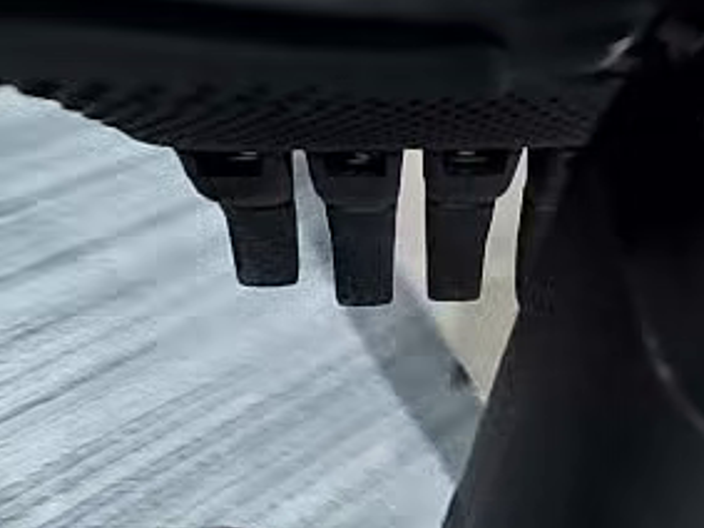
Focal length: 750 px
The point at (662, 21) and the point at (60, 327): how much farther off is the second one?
572 mm

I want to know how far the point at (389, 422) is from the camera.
662 mm

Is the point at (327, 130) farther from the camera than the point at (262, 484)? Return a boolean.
false

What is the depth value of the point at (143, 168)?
678 mm

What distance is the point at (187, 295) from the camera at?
656 mm

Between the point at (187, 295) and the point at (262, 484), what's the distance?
167 mm

